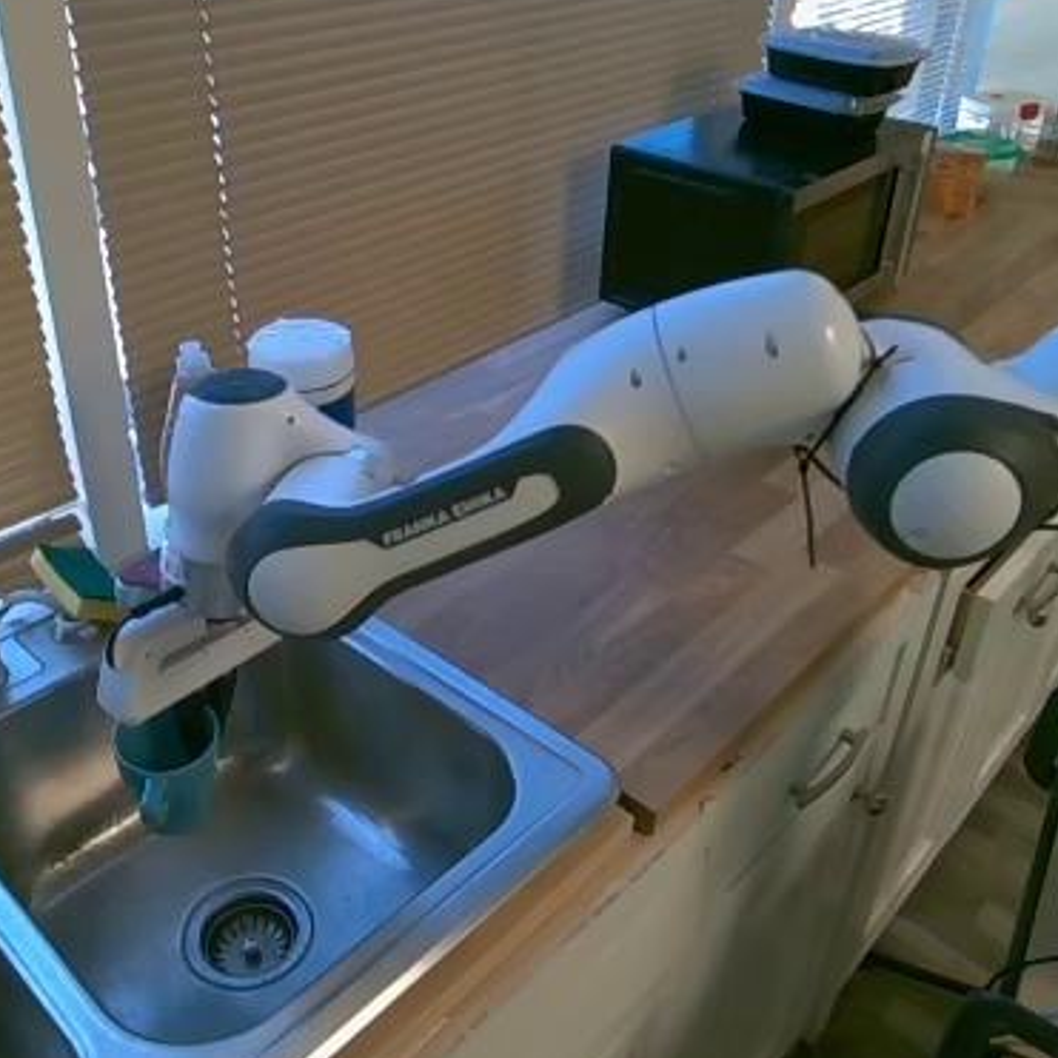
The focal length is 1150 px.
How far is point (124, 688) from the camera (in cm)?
83.6
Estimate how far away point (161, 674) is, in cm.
85.5
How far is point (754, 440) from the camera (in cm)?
71.9
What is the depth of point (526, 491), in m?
0.701
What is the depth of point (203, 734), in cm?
94.9
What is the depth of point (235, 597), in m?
0.853
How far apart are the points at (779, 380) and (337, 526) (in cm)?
28.3
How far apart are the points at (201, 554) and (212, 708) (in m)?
0.177
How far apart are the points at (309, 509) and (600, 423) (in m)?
0.191
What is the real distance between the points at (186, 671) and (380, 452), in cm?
23.0
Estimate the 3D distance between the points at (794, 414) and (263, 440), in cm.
35.1
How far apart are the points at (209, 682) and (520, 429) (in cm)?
37.1
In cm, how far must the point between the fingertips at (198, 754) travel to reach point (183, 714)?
5.4
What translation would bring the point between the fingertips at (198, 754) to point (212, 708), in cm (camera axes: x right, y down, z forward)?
1.7, -4.5, -2.8
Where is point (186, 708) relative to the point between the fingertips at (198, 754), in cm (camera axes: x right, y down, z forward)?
-0.2, -4.8, -4.2
